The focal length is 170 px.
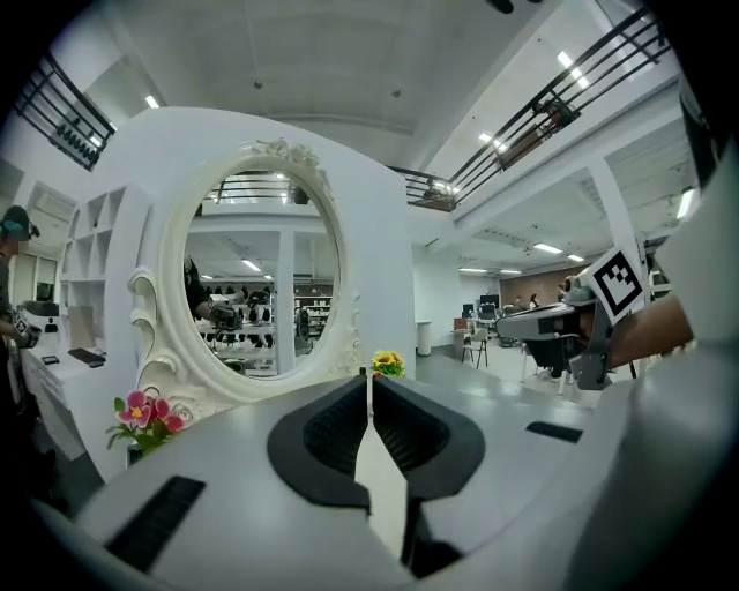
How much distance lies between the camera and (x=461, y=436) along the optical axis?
46 millimetres

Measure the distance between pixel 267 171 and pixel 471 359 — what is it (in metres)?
4.68

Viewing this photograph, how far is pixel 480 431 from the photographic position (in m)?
0.05

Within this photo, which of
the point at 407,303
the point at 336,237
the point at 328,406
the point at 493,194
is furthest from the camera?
the point at 493,194

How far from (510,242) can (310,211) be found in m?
4.47

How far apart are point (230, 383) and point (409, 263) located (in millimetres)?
990

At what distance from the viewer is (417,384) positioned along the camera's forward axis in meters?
0.09

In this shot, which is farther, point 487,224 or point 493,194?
point 487,224

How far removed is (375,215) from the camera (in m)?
0.95

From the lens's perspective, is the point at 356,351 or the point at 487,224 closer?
the point at 356,351

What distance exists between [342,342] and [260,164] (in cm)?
56.3

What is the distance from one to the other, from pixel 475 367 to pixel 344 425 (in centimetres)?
412.4

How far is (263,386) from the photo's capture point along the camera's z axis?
0.32 m

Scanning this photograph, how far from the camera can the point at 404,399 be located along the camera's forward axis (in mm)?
76

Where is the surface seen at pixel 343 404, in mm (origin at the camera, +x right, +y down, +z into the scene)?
(-13, 58, 81)

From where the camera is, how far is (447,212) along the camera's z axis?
3097mm

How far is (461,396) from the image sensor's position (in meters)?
0.07

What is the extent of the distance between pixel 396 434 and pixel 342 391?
39 mm

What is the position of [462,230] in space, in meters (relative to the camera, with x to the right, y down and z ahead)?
(1.833, -1.233, 3.065)

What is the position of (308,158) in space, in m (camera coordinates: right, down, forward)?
(-0.177, -0.398, 0.425)

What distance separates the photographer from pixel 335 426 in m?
0.07

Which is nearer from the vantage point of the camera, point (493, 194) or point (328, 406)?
point (328, 406)

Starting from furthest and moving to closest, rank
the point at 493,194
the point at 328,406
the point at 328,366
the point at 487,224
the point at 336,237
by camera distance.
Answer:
the point at 487,224, the point at 493,194, the point at 336,237, the point at 328,366, the point at 328,406
